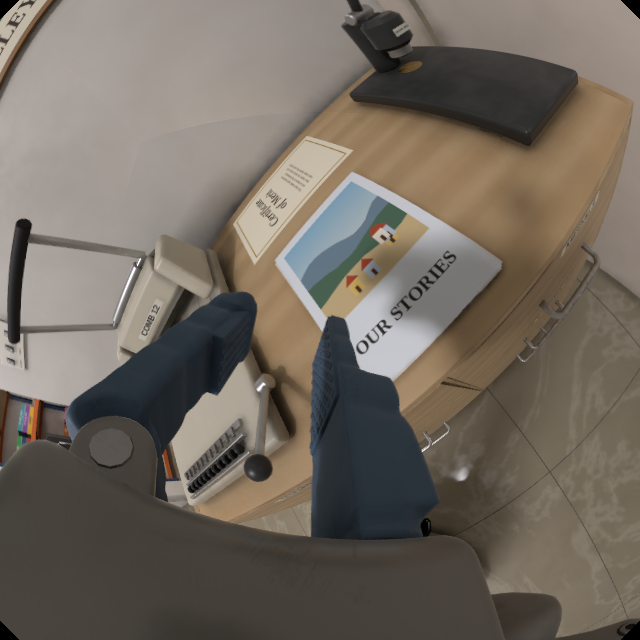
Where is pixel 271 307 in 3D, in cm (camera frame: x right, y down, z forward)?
(-5.8, -1.5, 31.1)

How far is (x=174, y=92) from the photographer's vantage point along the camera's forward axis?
265 mm

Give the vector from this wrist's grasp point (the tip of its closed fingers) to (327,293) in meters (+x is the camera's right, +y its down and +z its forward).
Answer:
(0.008, -0.037, 0.114)

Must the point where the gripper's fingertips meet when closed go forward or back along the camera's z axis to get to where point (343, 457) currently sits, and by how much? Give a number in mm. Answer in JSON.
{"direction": "back", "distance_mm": 87}

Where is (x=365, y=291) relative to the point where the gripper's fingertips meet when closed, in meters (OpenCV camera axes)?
(0.041, -0.036, 0.088)

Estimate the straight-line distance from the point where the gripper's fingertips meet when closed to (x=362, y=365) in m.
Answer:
0.08

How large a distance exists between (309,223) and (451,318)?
20.3 centimetres

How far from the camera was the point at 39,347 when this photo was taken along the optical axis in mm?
391

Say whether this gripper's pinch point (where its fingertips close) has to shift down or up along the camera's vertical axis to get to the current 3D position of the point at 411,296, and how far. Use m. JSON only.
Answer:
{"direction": "up", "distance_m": 0.030}

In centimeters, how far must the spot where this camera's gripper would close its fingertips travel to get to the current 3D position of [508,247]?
16.1

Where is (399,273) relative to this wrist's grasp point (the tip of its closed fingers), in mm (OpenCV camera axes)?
(68, -50, 71)

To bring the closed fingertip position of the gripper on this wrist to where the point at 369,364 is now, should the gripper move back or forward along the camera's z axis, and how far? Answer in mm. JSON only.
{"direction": "forward", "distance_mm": 67}

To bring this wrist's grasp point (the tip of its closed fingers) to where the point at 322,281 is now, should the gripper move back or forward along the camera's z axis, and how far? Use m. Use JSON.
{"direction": "forward", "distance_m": 0.123}

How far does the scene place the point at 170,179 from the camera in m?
0.37

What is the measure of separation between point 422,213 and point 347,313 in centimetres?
11.5

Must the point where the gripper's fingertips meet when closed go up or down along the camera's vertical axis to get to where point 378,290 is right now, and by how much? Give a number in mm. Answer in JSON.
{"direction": "up", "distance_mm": 37}

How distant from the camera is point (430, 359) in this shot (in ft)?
0.60

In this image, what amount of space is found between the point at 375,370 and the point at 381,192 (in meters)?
0.18

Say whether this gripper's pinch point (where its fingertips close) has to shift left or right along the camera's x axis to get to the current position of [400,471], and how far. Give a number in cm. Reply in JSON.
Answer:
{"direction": "right", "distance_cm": 1.8}

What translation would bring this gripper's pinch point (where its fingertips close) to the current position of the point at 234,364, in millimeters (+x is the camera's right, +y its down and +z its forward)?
(-38, 9, -29)
